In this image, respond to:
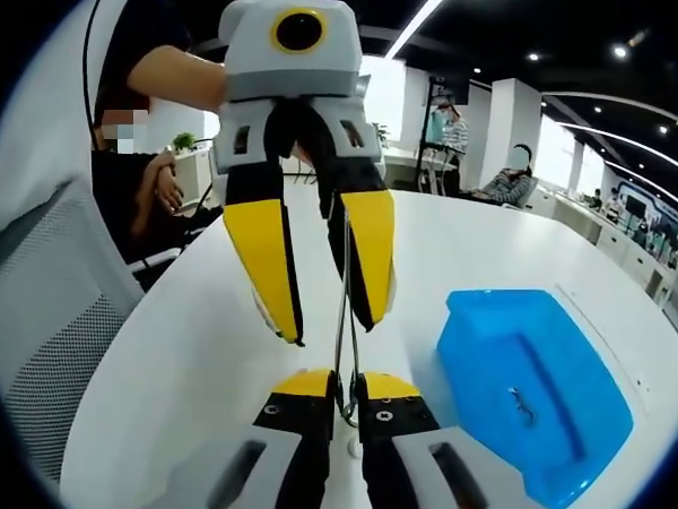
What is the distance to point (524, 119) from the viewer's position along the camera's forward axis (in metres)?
2.588

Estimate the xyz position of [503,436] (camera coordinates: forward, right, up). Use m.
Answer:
(0.072, 0.083, -0.092)

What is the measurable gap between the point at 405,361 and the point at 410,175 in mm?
2642

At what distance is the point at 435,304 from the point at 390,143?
14.283ft

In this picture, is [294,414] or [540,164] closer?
[294,414]

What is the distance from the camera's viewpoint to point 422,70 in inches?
127.76

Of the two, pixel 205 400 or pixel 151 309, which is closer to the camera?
pixel 205 400

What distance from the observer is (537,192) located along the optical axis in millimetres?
2220

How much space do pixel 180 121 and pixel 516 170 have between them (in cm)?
516.4

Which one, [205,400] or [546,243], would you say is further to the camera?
[546,243]

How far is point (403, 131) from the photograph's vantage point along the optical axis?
12.598ft

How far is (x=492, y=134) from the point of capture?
3229 millimetres

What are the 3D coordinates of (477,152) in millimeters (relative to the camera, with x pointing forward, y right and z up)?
(3813, 2690, 2053)

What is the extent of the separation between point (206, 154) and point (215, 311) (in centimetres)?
352.9

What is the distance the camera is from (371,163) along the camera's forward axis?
0.097 m

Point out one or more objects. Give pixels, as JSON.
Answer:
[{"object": "thin metal tweezers", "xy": [346, 286]}]

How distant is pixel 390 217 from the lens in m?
0.086

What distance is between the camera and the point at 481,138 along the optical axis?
3.674m
